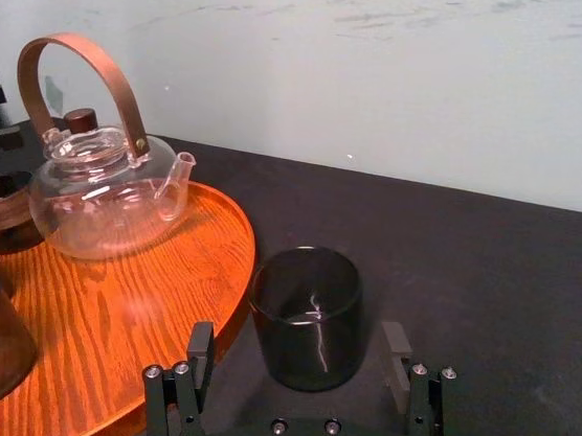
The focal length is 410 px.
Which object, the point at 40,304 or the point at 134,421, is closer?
the point at 134,421

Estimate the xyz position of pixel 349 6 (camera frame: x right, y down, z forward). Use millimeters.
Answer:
(57, -208, 400)

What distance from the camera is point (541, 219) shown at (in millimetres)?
362

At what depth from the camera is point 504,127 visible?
379 mm

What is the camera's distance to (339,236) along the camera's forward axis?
1.231 feet

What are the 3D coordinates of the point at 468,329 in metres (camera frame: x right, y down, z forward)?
(0.115, 0.073, 0.270)

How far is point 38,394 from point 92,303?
0.269 feet

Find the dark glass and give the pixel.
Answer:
(307, 315)

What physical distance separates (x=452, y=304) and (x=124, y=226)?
27.3 cm

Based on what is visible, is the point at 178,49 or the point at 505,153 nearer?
the point at 505,153

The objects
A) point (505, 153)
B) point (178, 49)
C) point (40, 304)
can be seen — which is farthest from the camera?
point (178, 49)

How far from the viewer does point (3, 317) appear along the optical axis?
259mm

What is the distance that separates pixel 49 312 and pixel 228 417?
18.6 cm

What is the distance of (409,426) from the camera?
142 mm

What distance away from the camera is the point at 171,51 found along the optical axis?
0.562 m

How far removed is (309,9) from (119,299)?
1.106ft

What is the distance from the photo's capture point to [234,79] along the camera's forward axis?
0.526m

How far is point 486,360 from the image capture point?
25.0 centimetres
